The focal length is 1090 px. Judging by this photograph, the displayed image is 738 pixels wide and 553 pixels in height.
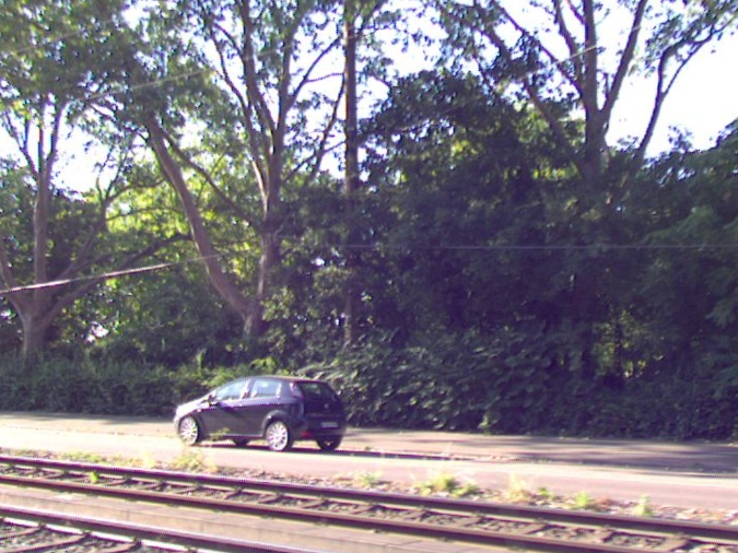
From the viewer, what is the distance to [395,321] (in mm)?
28138

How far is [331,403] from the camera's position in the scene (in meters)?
21.5

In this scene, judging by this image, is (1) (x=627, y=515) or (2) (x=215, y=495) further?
(2) (x=215, y=495)

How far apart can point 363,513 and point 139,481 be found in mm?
3840

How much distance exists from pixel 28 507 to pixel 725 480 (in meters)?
10.2

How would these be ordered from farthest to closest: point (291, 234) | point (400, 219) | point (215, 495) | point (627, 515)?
point (291, 234) > point (400, 219) > point (215, 495) > point (627, 515)

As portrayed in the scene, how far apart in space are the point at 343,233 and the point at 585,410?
6973 millimetres

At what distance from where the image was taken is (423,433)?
85.2ft

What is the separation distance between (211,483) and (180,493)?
38 cm

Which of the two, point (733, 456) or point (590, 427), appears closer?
point (733, 456)

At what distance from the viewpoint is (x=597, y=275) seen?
25.8 m

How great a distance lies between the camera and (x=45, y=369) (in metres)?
35.4

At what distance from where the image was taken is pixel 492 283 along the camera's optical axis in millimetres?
25239

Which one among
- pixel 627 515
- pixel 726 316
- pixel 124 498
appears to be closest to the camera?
pixel 627 515

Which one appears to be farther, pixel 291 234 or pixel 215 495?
pixel 291 234

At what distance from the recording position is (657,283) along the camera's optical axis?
22.5 metres

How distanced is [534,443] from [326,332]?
25.0 ft

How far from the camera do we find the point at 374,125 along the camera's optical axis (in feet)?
94.2

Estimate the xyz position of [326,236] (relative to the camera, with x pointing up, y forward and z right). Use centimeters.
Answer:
(93, 2668, -103)

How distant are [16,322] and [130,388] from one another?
36.7 feet

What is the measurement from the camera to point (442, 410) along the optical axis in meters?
25.5

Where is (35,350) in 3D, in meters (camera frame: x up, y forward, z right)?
(-2.53, 38.21, -11.75)

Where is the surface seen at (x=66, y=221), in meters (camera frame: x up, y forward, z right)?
(2.15, 43.90, -12.17)
